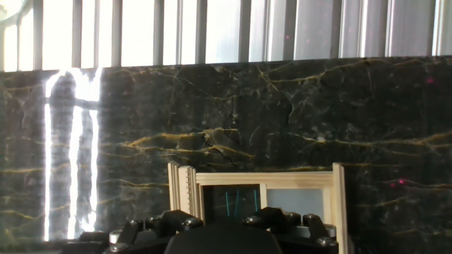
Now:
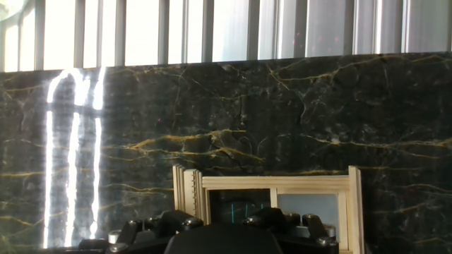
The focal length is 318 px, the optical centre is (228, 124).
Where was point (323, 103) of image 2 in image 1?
[310, 103]
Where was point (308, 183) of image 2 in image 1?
[296, 179]
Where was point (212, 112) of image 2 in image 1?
[206, 111]
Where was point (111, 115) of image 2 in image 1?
[108, 114]
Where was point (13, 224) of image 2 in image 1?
[15, 218]
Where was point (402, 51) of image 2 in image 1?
[386, 54]
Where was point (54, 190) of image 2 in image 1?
[54, 185]
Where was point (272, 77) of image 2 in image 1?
[262, 79]
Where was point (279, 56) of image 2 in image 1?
[269, 59]
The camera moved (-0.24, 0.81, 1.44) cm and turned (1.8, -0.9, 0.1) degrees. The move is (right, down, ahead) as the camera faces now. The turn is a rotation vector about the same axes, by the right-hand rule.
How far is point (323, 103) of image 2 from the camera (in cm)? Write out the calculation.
Match in image 1: (310, 103)
Lens distortion: small
Without the rotation = (310, 103) rotated by (-1.8, 0.9, -0.1) degrees = (315, 113)
Shift in y = 113 − 103 = 10 px
Pixels from centre = 113 − 124 = -11 px
Depth = (focal length × move down − pixels from centre × move ahead) ÷ shift = (318 × 0.81 − (-11) × 1.44) ÷ 10 = (257.58 − (-15.84)) ÷ 10 = 273.42 ÷ 10 = 27.3 cm
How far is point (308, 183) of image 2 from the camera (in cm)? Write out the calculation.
Match in image 1: (296, 179)
Lens distortion: small
Without the rotation = (296, 179) rotated by (-1.8, 0.9, -0.1) degrees = (302, 189)
Shift in x = 302 − 308 = -6 px, too small to triangulate
Estimated depth ≈ 25.5 cm
